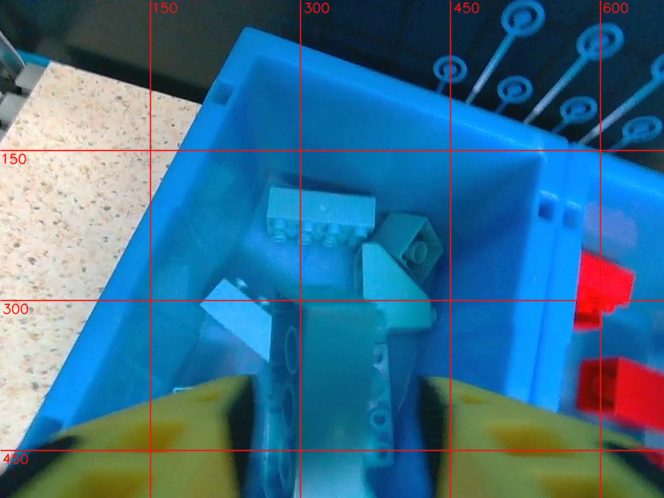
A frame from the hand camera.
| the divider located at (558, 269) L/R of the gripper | Right |
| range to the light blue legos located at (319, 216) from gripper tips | 0.152 m |
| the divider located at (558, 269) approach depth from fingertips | 0.071 m |
